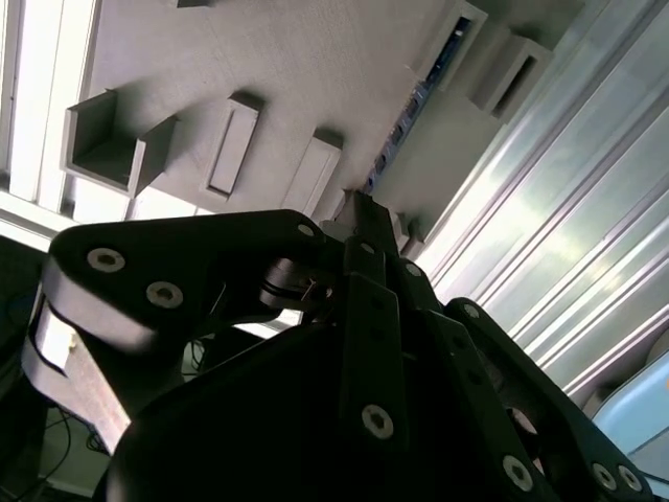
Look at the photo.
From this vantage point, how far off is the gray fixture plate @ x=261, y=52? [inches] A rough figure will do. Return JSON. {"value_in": 8}
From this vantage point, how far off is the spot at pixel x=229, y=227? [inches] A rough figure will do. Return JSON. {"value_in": 4}
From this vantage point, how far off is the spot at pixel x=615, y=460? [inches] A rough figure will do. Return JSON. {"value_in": 3}
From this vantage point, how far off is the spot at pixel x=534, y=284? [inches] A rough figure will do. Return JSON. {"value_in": 11}
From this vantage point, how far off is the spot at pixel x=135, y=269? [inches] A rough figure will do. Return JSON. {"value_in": 3}
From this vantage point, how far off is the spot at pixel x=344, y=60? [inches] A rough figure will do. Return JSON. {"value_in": 8}
